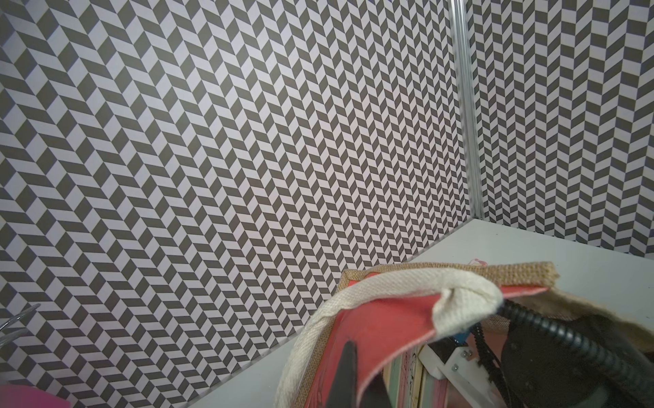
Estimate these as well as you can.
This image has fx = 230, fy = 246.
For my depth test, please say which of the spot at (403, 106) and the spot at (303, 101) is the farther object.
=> The spot at (403, 106)
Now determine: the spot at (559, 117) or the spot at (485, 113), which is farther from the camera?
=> The spot at (485, 113)
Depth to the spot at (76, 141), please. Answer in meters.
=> 0.372 m
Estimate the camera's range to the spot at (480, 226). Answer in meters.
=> 0.754 m
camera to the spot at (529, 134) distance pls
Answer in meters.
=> 0.635 m
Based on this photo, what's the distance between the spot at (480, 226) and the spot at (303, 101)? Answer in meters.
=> 0.647 m
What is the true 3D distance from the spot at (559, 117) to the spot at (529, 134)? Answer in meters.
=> 0.075 m
